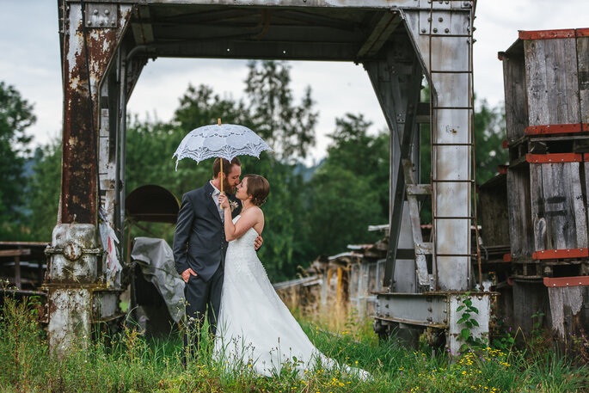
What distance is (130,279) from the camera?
10.3 metres

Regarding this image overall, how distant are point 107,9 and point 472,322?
5.37m

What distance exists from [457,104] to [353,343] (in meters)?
3.26

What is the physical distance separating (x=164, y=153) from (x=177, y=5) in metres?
35.7

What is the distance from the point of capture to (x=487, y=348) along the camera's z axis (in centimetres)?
698

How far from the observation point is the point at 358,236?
54.1m

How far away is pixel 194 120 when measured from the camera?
44.5 m

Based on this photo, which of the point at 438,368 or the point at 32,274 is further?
the point at 32,274

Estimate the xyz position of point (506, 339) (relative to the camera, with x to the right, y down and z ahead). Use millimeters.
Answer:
(2450, 1653, 7672)

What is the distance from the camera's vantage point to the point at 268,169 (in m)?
37.1

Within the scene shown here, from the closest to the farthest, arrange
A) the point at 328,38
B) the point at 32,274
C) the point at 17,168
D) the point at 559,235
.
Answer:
the point at 559,235 → the point at 328,38 → the point at 32,274 → the point at 17,168

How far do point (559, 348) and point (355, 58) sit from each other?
17.7 feet

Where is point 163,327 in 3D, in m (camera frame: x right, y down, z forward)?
(-2.13, 2.13, 10.80)

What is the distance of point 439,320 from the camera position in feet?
24.4

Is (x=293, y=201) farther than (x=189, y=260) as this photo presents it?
Yes

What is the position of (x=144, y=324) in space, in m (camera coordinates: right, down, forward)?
(-2.34, 2.00, 10.35)

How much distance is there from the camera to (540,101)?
834 centimetres

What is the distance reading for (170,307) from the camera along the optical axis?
1027 centimetres

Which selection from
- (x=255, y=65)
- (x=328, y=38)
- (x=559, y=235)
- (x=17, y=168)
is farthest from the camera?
(x=17, y=168)

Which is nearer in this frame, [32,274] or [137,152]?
[32,274]

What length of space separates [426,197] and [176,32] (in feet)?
15.6

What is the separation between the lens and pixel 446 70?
7.80 m

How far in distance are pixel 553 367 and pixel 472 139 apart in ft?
8.84
